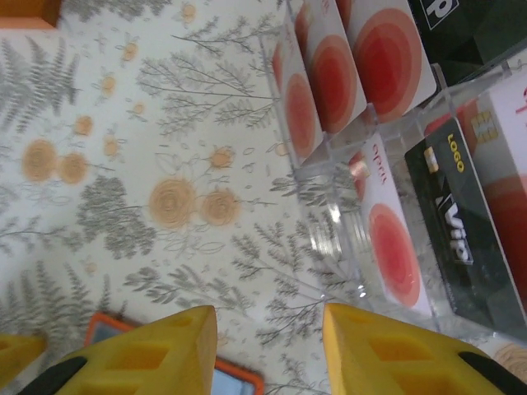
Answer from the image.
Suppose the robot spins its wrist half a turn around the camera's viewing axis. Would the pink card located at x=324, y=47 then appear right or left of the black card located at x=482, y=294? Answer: right
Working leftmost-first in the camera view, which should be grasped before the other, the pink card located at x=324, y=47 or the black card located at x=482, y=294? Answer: the pink card
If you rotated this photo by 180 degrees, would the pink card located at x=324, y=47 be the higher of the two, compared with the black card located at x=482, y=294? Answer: no
